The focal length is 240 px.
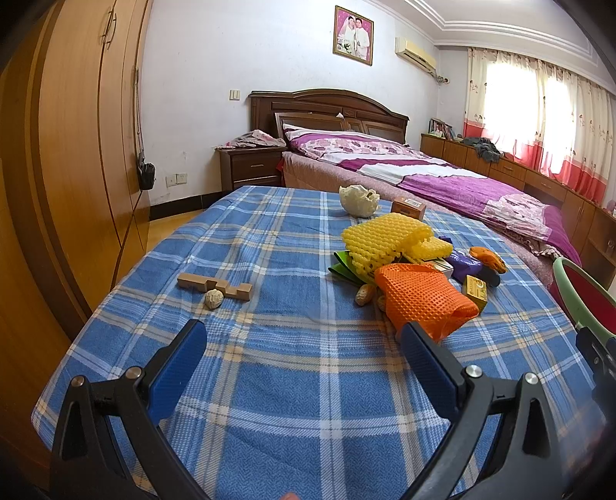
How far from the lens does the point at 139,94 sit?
1.026m

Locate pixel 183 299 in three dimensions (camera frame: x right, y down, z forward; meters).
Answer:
(-0.110, 0.040, 0.191)

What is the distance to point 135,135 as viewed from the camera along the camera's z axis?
102.9 centimetres

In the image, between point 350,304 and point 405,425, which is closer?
point 405,425

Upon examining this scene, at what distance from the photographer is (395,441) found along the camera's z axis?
0.099 meters

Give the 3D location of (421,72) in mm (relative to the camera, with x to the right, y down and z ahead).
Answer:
(1691, -2656, 2357)

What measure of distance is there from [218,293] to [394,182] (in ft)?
3.462

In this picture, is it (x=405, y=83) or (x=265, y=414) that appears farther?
(x=405, y=83)

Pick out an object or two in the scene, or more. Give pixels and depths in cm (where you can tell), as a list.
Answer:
- yellow foam net [375,242]
- wooden block [213,286]: 20.6 cm
- small yellow box [475,290]: 19.8 cm
- blue plaid table [270,385]: 13.4 cm
- brown box [408,208]: 30.7 cm
- purple wrapper [464,263]: 23.6 cm

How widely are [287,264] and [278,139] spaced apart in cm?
176.5

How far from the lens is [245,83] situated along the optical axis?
154.1 centimetres

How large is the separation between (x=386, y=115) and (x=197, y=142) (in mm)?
2163

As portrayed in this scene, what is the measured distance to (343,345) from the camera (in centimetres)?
16.4

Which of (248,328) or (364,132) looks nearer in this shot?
(248,328)

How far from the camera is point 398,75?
2222 millimetres

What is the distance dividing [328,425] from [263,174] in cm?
174.6

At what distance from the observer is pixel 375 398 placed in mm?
126

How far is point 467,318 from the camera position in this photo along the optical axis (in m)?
0.141
